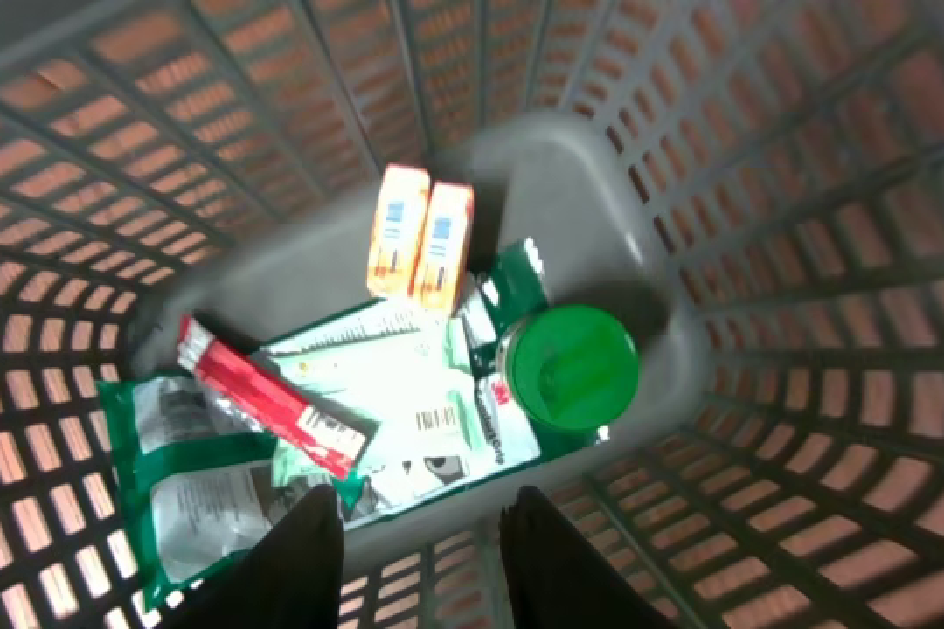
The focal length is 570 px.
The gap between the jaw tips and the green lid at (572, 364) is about 8.3 in.
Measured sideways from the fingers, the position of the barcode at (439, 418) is 0.5 in to the right.
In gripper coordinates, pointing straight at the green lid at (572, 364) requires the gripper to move down.
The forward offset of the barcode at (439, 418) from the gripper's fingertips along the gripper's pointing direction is 8.4 in.
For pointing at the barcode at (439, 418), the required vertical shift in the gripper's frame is down.
